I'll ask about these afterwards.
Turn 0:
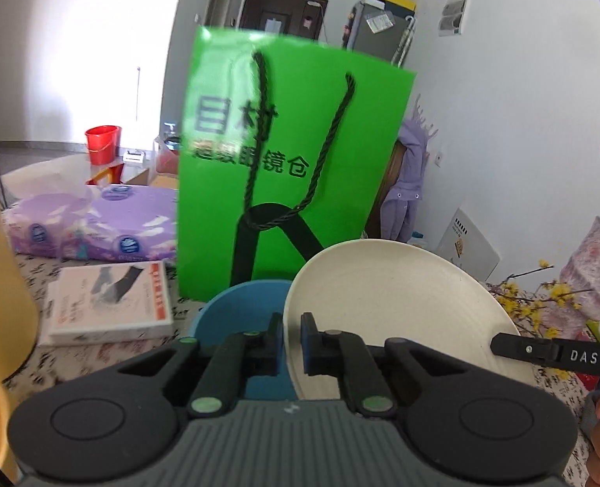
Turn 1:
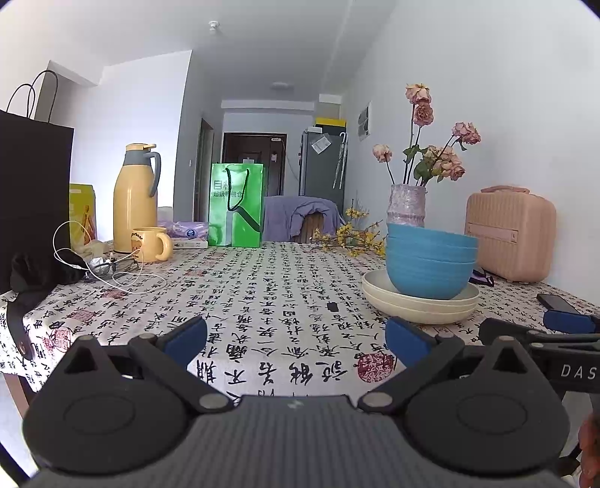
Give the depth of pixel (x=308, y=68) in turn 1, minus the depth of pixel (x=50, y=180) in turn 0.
279.8 centimetres
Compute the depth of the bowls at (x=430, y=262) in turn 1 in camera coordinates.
33.0 centimetres
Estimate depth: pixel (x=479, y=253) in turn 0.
109.0 centimetres
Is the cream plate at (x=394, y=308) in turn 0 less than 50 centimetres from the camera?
yes
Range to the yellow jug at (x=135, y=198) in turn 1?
65.4 centimetres
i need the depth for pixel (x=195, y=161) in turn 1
344.7 centimetres
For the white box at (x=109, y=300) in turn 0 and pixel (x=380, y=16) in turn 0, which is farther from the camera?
pixel (x=380, y=16) in turn 0
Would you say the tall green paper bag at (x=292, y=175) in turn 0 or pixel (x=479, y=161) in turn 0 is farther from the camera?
pixel (x=479, y=161) in turn 0
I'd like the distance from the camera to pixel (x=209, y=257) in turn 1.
69.3 centimetres
